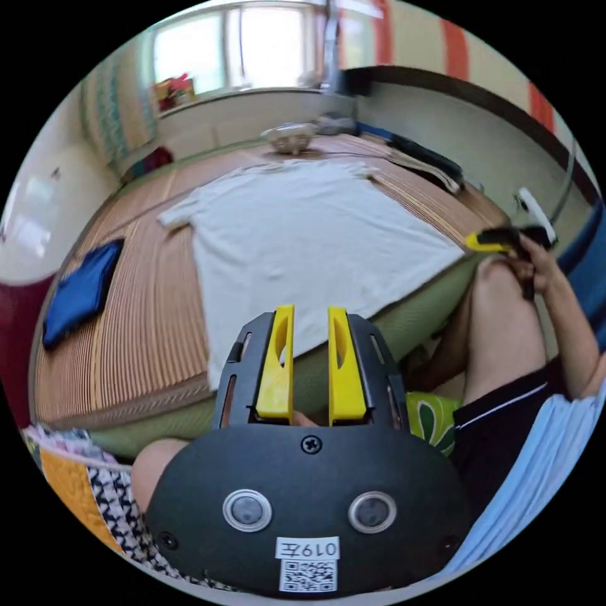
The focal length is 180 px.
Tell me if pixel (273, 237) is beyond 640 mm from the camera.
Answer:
no
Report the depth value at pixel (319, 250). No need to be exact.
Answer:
478 mm
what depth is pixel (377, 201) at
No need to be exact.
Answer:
628 mm
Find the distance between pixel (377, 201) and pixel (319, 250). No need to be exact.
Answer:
409 mm
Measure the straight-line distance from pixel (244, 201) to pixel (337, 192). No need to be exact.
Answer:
376 mm
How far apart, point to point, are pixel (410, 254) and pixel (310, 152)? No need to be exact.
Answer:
1195 mm
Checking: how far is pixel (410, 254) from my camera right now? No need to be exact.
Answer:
495 mm
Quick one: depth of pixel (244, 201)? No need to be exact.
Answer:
586 mm
